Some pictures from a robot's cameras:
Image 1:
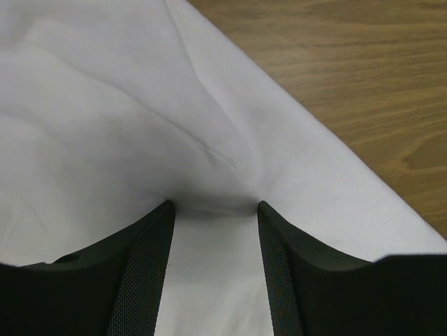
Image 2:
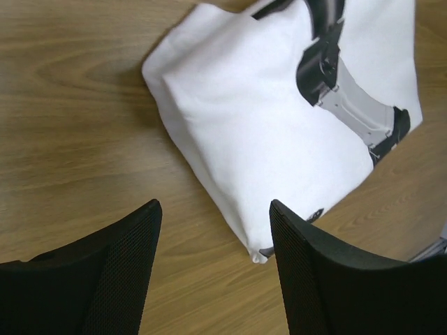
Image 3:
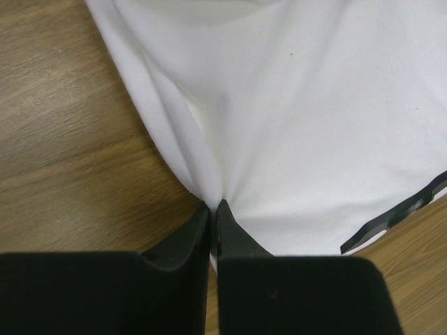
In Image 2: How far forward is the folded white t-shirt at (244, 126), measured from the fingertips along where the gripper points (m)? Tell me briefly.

0.055 m forward.

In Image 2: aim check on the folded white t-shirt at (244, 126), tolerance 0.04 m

yes

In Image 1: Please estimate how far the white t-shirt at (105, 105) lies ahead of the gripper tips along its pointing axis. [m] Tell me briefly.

0.019 m forward.

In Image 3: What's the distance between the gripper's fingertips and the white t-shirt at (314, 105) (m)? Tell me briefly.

The gap is 0.078 m.

